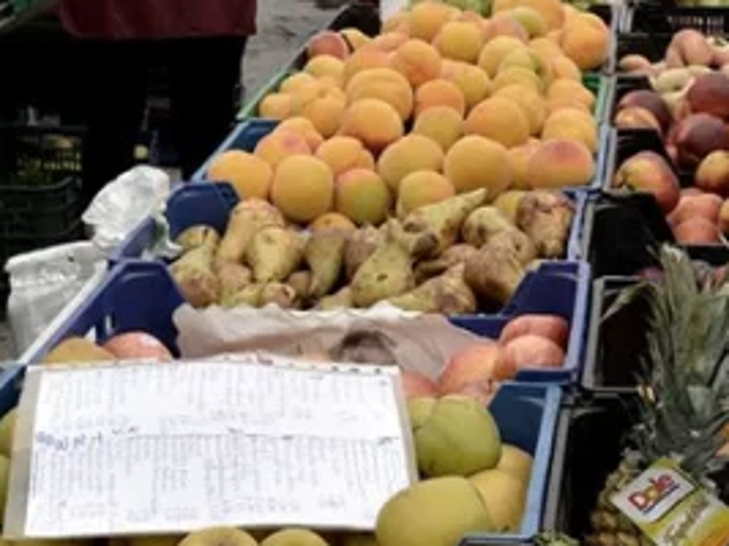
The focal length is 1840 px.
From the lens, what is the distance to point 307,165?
362cm

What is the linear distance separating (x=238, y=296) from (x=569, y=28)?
1901 millimetres

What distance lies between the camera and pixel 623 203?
3460mm

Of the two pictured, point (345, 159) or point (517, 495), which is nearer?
point (517, 495)

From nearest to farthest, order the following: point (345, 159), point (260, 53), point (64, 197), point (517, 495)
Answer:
point (517, 495)
point (345, 159)
point (64, 197)
point (260, 53)

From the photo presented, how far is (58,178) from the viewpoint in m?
6.36

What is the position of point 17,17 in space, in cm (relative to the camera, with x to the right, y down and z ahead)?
(-129, -95, 674)

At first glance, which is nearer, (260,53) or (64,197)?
(64,197)

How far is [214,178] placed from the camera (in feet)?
12.1

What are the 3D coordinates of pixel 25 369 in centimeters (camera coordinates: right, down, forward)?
(-49, 14, 264)

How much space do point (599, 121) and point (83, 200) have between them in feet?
7.74

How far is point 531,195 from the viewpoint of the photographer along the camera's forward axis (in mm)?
3497

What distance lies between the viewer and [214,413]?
233 centimetres

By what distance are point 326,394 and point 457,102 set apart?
1.68m

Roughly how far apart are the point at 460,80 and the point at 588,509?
172cm

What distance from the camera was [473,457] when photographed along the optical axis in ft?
7.87

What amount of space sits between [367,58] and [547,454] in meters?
2.04

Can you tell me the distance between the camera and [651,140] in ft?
13.1

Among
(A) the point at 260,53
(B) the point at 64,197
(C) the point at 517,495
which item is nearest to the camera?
(C) the point at 517,495

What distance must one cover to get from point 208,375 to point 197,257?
87 cm

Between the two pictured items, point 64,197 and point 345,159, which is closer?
point 345,159

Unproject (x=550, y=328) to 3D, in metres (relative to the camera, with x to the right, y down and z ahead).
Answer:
(0.29, 0.09, 2.93)

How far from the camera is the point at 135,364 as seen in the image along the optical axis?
2.47 m
